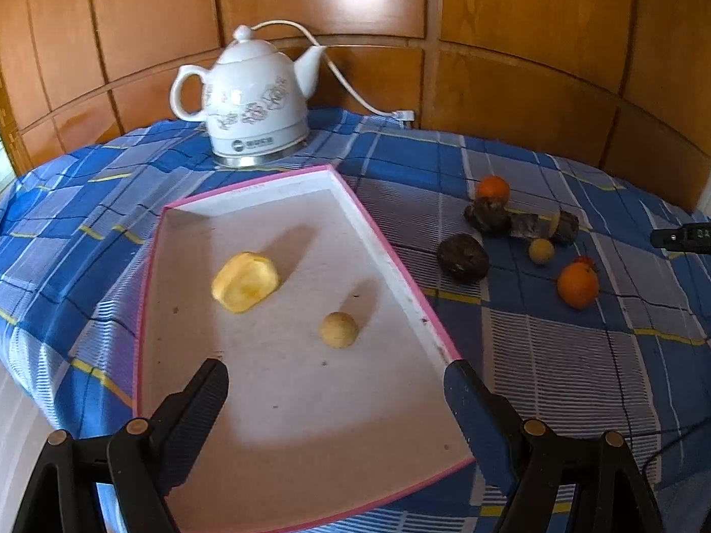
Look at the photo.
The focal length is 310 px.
1. Is the small round yellow fruit near (x=337, y=330)'s width under 10 millimetres?
No
2. what is distance between the white ceramic kettle near (x=255, y=97) and the pink-rimmed white box near (x=320, y=435)
373 millimetres
3. Compute the depth of the pink-rimmed white box near (x=320, y=435) in camera coordinates.
162 millimetres
